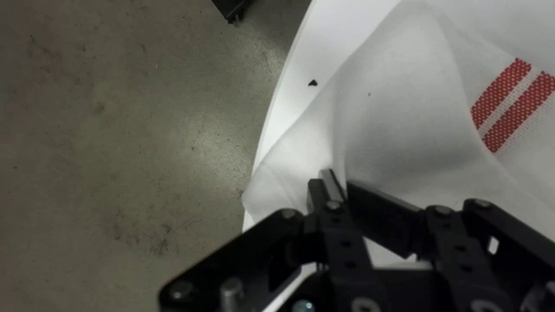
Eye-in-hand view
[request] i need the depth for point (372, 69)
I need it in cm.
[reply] 16.6 cm
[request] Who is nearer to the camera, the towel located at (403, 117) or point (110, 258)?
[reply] The towel located at (403, 117)
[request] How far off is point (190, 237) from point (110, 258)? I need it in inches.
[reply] 12.8 in
